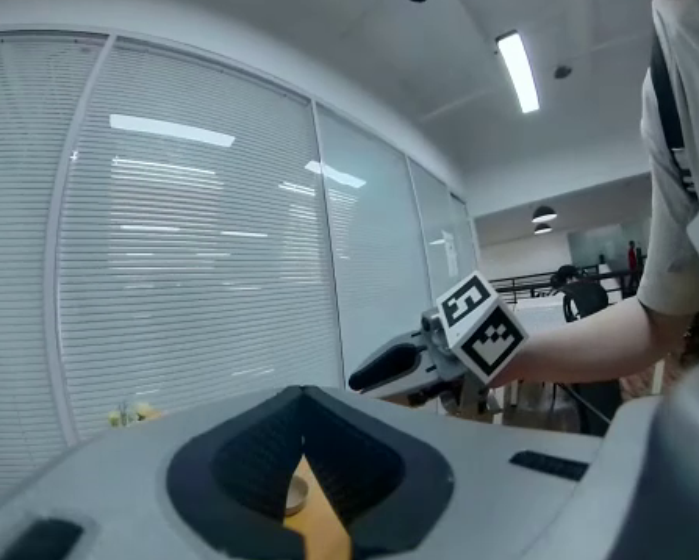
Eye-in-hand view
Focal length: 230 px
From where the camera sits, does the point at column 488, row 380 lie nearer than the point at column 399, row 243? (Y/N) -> Y
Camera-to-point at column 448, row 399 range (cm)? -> 24.5
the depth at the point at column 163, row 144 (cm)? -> 60.6
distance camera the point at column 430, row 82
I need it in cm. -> 231.1
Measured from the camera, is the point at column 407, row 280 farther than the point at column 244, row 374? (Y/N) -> Y
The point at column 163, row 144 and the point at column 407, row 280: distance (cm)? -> 162.7
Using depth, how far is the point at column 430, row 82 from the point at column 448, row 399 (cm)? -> 332.3
